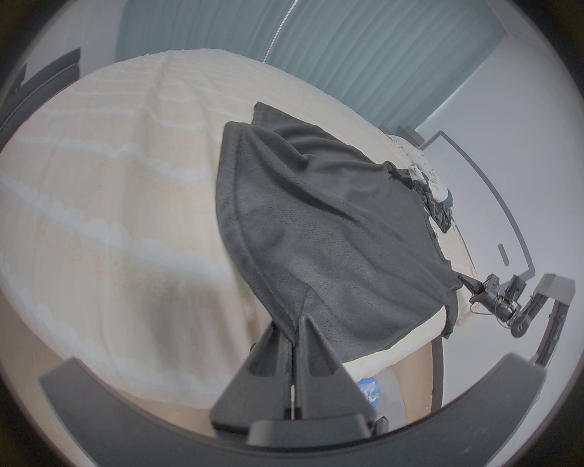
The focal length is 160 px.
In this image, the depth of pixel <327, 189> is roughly 19 centimetres.
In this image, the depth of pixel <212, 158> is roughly 14 centimetres.
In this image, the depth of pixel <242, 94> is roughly 25 centimetres.
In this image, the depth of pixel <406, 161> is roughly 89 centimetres.
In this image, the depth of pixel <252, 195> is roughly 13 centimetres.
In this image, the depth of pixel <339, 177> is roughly 23 centimetres.
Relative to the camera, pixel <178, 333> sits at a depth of 7 centimetres.
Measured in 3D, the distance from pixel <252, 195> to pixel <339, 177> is 15 centimetres.
